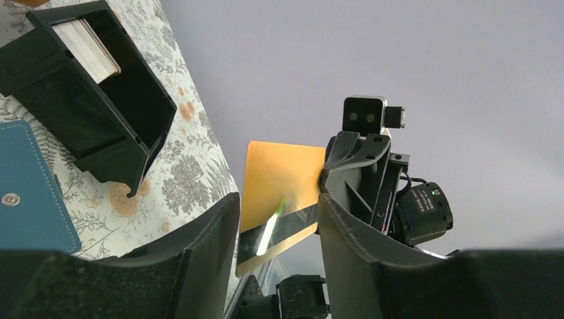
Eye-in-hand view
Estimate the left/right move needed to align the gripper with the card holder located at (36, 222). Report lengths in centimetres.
left 17.5 cm
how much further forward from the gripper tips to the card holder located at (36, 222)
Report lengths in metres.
0.015 m
